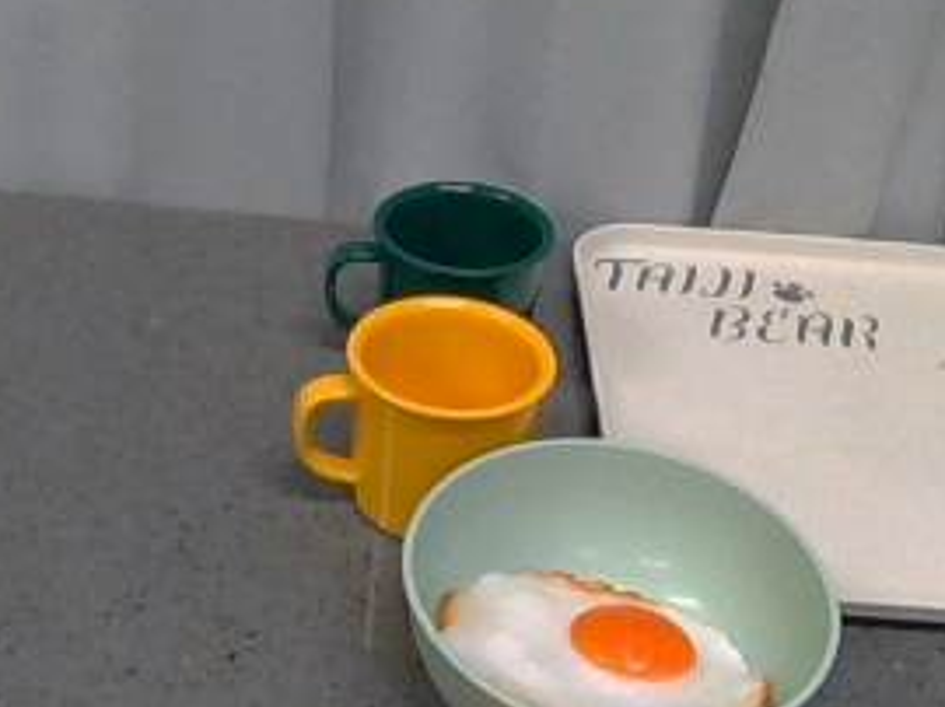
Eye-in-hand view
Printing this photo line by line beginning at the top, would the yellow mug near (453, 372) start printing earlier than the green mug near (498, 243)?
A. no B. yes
A
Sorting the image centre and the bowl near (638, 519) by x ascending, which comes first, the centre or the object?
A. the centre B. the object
A
